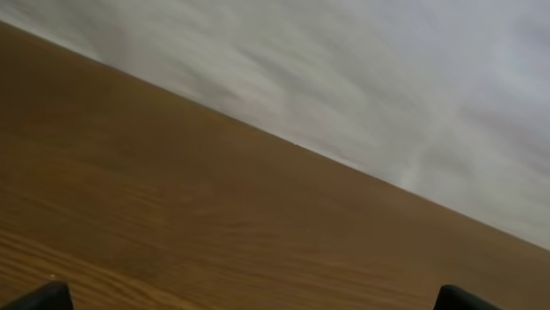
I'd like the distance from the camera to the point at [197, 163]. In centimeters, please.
Roughly 47.1 cm from the viewpoint.
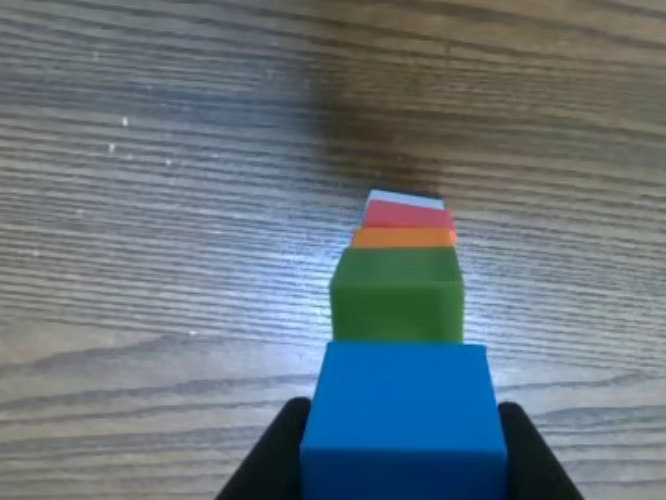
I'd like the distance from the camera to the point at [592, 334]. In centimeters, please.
Roughly 21.9 cm from the viewpoint.
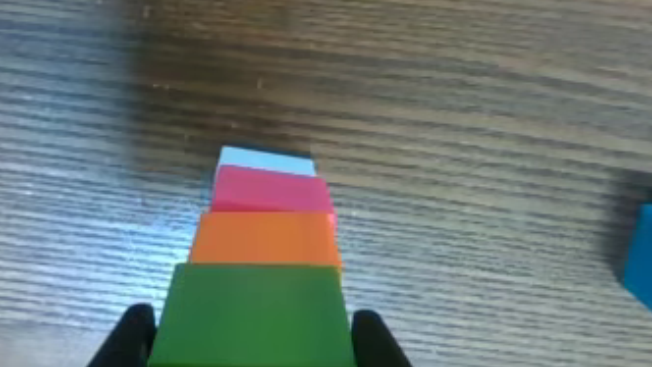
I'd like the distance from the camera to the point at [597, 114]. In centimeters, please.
Roughly 18.6 cm from the viewpoint.
